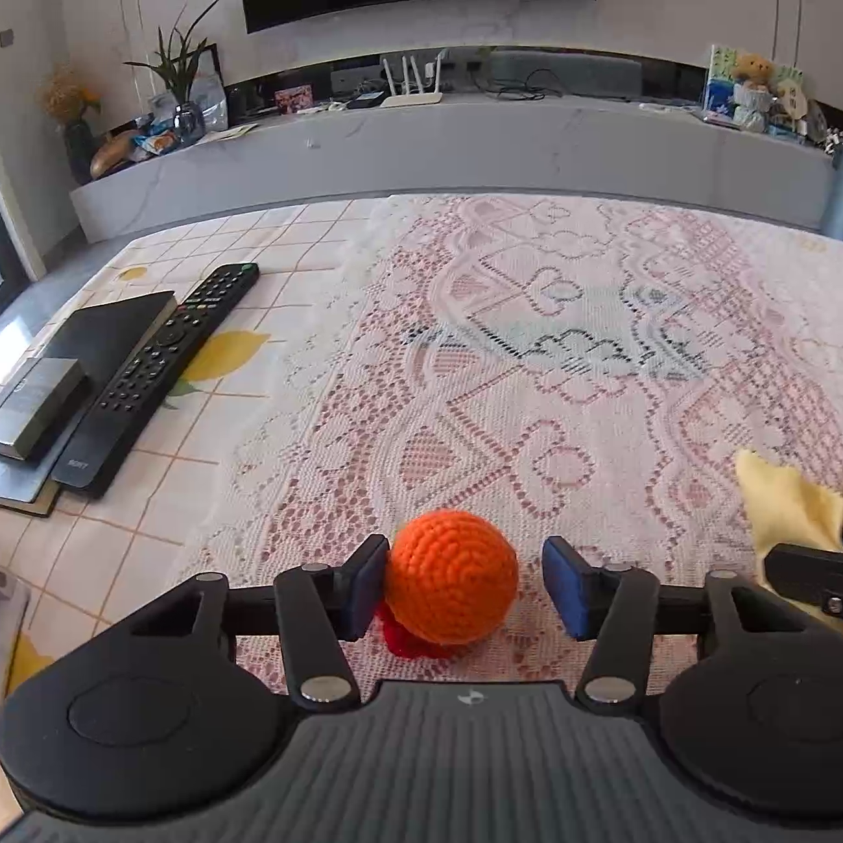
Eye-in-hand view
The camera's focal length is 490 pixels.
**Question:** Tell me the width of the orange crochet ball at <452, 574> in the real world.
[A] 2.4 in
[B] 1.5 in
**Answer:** [B] 1.5 in

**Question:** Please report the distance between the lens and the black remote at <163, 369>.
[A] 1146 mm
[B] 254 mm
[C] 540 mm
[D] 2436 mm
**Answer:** [B] 254 mm

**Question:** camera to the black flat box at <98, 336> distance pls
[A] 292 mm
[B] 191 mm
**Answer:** [A] 292 mm

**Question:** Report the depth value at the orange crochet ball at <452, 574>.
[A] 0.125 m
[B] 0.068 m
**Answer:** [A] 0.125 m

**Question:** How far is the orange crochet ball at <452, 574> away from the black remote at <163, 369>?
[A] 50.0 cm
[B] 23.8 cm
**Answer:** [B] 23.8 cm

